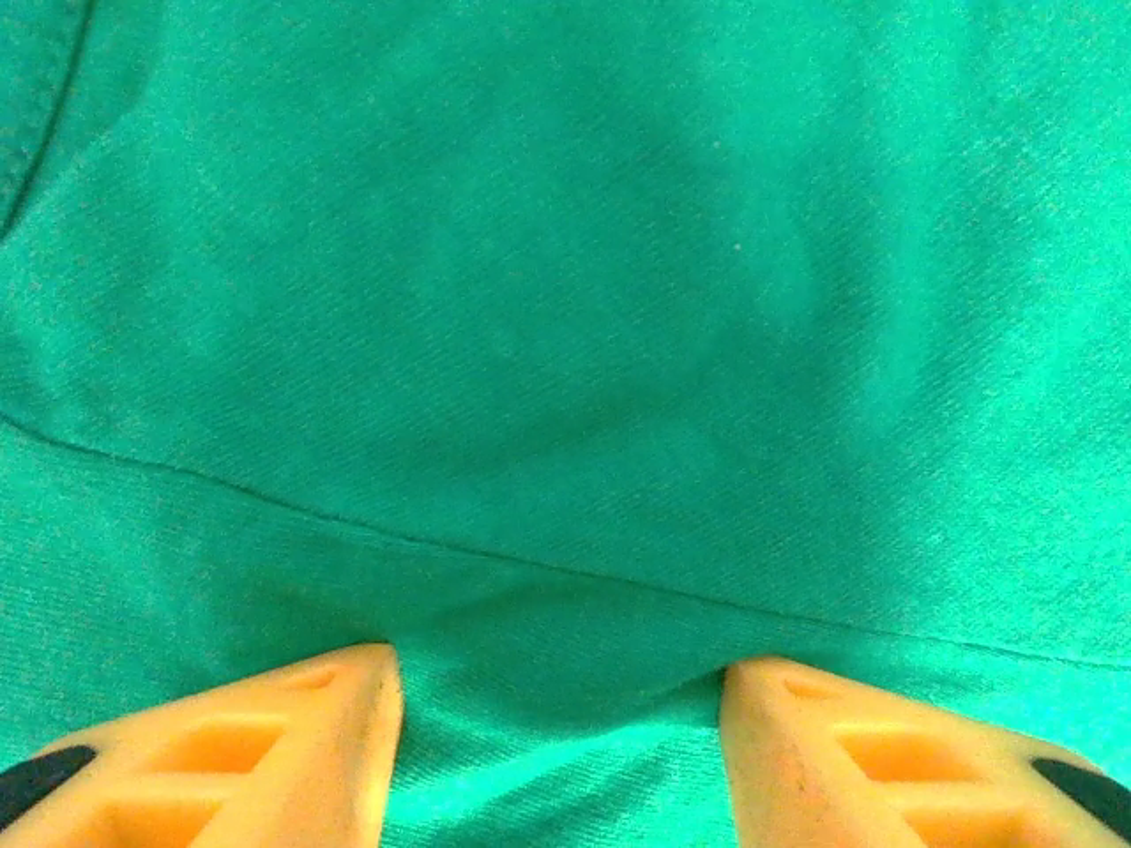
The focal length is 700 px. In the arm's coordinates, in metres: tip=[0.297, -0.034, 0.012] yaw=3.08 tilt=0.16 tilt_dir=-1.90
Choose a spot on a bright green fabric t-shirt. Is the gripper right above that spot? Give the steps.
Bright green fabric t-shirt: pixel (591, 354)
Where the gripper would land: (559, 683)
Error right in the picture: about 0.003 m
Error up in the picture: about 0.045 m
Picture right, in the arm's axes = (cos(yaw), sin(yaw)) = (cos(3.08), sin(3.08)) = (-0.998, 0.062)
Picture up, in the arm's axes = (-sin(yaw), cos(yaw)) = (-0.062, -0.998)
Move = error right * picture right + error up * picture up = 0.003 * (-0.998, 0.062) + 0.045 * (-0.062, -0.998) = (-0.006, -0.045) m
Goal = tip + move = (0.297, -0.034) + (-0.006, -0.045) = (0.291, -0.079) m
Length of the move = sqrt((-0.006)^2 + (-0.045)^2) = 0.045 m
Lined up (within 0.02 m)? 0.045 >= 0.02, so no
